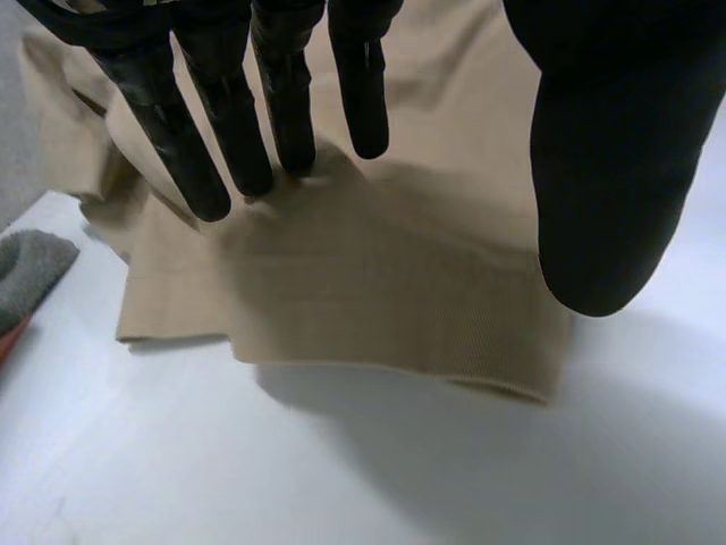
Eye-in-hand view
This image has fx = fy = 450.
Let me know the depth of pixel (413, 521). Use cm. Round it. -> 13cm
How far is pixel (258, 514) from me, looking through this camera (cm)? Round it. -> 15cm
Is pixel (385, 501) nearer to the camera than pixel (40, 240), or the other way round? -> pixel (385, 501)
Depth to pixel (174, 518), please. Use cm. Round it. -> 16cm
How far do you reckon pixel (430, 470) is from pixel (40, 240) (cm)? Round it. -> 35cm
